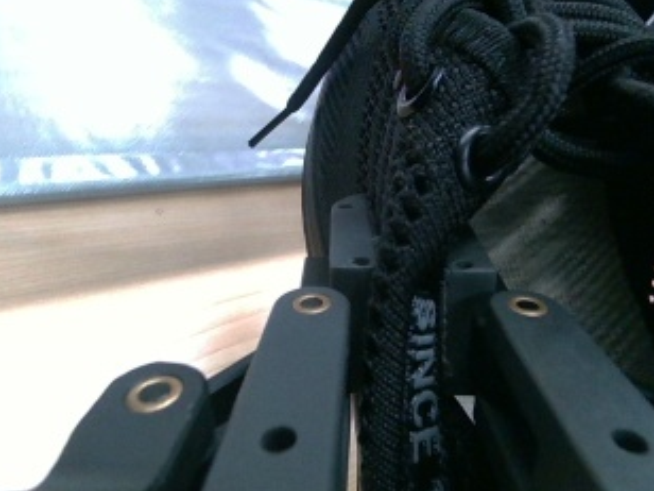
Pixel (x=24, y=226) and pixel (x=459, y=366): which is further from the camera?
Pixel (x=24, y=226)
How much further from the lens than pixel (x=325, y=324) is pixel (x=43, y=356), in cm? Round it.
12 cm
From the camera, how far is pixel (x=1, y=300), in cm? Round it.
19 cm
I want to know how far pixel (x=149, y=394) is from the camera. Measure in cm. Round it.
6 cm
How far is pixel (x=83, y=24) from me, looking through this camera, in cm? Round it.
32 cm
